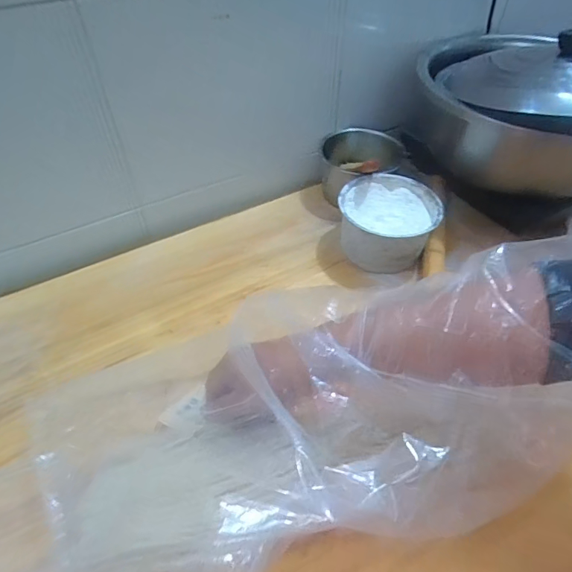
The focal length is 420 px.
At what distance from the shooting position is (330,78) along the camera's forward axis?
631 millimetres

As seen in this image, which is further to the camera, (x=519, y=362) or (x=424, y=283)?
(x=424, y=283)

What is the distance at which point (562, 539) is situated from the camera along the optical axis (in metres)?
0.357

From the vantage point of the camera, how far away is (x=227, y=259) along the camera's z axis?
58.8cm

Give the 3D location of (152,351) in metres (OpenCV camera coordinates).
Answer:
(-0.154, 0.076, 0.486)

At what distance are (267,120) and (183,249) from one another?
23.2 centimetres

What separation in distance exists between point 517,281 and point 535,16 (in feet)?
3.099

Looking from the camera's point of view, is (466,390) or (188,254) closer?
(466,390)

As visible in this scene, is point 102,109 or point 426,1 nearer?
point 102,109

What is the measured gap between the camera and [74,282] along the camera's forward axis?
544mm

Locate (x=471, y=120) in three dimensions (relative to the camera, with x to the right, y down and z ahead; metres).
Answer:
(0.225, -0.202, 0.514)

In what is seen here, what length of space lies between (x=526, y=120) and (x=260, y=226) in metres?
0.359

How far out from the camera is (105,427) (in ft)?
1.388

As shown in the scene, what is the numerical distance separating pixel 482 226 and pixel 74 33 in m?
0.566

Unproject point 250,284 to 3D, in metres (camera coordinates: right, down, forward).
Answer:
(-0.046, -0.002, 0.554)

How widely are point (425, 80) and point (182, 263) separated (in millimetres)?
408

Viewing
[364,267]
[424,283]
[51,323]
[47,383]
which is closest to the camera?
[424,283]

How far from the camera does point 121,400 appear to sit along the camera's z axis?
1.457ft

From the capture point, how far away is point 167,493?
354mm

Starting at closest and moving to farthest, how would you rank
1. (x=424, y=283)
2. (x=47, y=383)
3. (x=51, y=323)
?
(x=424, y=283) → (x=47, y=383) → (x=51, y=323)

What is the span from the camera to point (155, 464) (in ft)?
1.235

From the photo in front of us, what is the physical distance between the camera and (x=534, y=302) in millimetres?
290

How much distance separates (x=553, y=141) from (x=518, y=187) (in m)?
0.091
